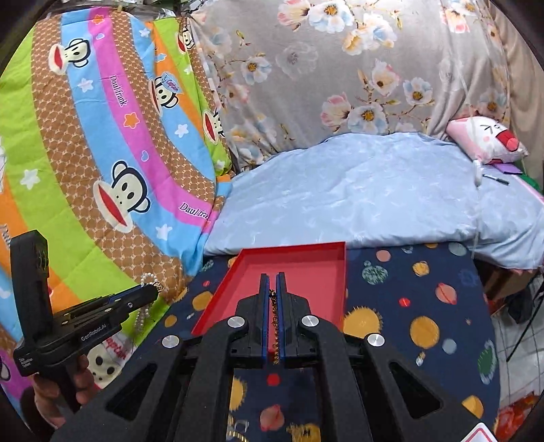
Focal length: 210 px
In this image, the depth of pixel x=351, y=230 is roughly 45 centimeters.
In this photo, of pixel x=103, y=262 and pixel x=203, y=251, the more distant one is pixel x=203, y=251.
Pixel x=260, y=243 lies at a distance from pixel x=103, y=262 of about 42 centimeters.
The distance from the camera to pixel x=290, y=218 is 58 centimeters.
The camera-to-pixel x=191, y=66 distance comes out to 82 centimeters.
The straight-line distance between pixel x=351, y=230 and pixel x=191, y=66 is 113 centimeters.
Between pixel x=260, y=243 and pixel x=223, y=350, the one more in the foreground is pixel x=223, y=350.
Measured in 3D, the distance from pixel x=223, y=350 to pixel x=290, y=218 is 53 centimeters.
